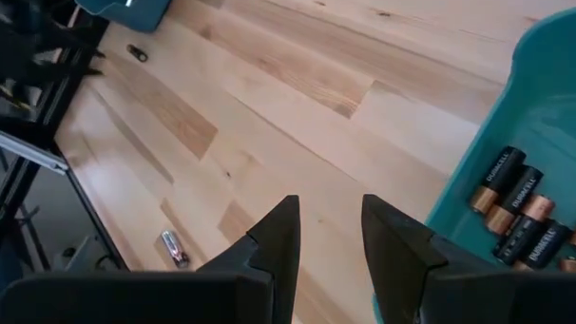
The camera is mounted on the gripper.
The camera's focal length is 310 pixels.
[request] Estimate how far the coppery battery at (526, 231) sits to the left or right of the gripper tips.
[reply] 135 mm to the right, more or less.
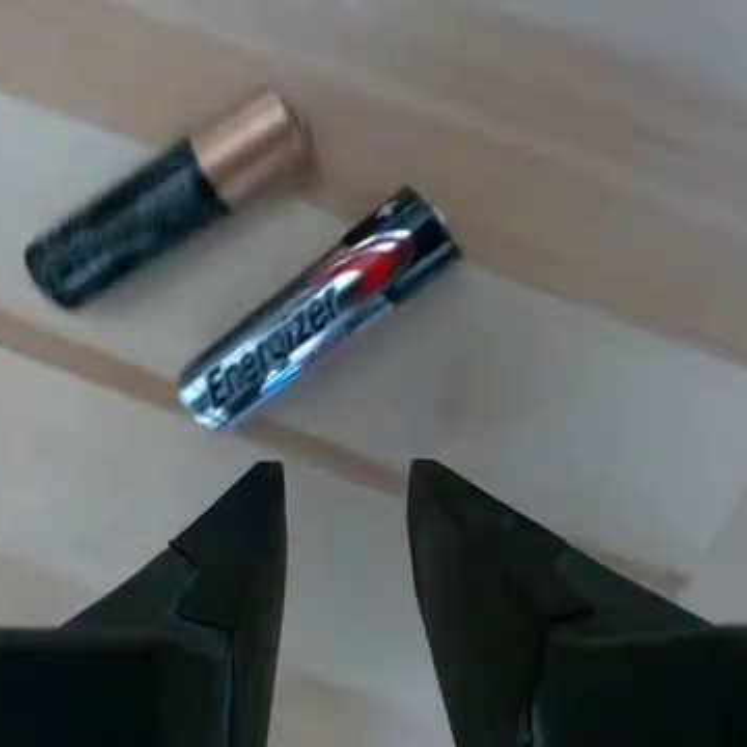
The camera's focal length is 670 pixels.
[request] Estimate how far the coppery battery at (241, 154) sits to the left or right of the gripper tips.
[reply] 16 mm to the left, more or less.
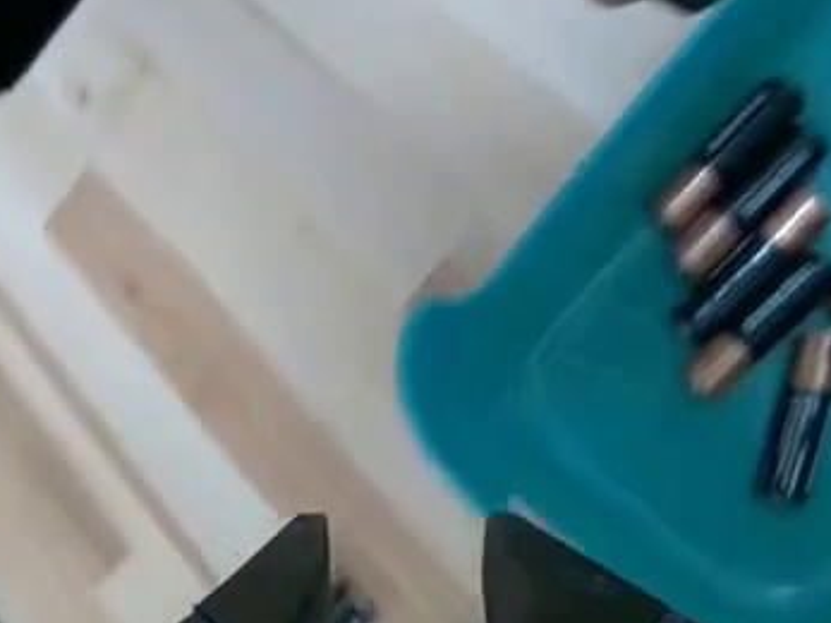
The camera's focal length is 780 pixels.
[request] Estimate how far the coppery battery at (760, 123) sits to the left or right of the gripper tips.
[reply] 116 mm to the right, more or less.
